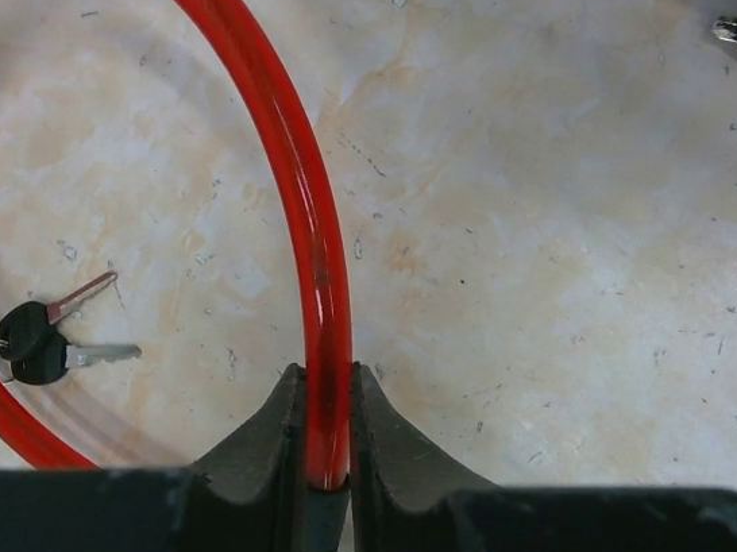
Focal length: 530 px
What's the z-distance of the key @ (x=31, y=321) from the camera in inches?
roughly 8.0 in
left/right distance from the fingertips to the key @ (x=31, y=321)
Answer in inches.
left: 4.6 in
